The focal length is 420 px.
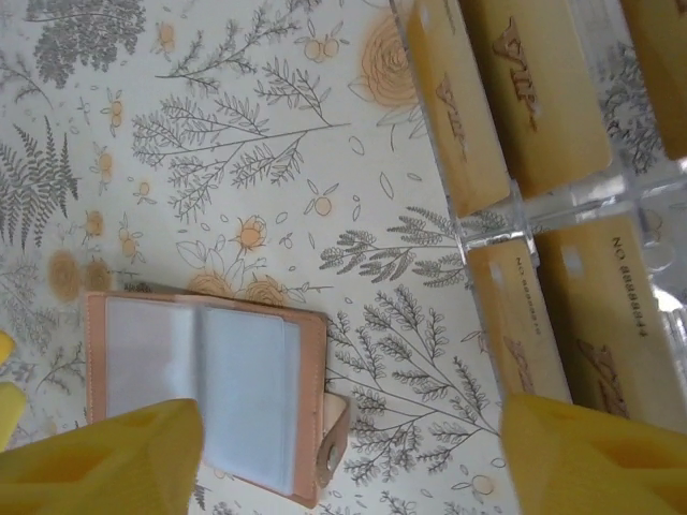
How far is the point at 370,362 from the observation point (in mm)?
206

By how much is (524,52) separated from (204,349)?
0.699ft

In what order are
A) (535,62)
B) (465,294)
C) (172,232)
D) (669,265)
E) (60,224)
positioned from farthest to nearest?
(60,224) > (172,232) > (465,294) > (669,265) > (535,62)

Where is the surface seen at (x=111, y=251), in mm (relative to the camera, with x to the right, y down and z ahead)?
(-163, -4, 288)

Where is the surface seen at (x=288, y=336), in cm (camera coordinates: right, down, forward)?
(-3.0, 4.1, 21.7)

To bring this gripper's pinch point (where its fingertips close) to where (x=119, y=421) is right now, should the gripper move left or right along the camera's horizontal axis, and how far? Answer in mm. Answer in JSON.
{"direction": "left", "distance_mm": 44}

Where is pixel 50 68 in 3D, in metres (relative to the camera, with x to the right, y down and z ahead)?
(-0.216, -0.138, 0.303)

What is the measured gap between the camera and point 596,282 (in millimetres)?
112

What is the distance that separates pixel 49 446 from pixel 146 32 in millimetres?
263

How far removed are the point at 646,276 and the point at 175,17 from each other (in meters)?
0.270

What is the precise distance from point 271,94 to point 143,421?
0.598 feet

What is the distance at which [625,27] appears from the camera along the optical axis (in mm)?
149

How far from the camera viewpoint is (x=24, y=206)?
1.089 ft

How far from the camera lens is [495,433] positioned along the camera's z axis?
0.181m

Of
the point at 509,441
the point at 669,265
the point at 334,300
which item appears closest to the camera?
the point at 509,441

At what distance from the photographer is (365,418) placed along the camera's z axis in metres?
0.209

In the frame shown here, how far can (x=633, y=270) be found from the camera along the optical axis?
3.79 inches

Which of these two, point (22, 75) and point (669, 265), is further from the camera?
point (22, 75)

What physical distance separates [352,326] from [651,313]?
0.440 ft

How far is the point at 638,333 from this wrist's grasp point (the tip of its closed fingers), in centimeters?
7.2

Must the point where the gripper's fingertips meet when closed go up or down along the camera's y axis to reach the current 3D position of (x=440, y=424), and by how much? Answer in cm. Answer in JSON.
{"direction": "down", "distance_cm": 4.1}

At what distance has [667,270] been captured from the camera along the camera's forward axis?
149 millimetres

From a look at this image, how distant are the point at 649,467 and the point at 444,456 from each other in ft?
0.452

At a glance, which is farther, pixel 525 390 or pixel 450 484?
pixel 450 484

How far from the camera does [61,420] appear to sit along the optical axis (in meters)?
0.332

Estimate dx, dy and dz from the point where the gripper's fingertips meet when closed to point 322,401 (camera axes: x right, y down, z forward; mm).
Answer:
(-14, 39, 121)
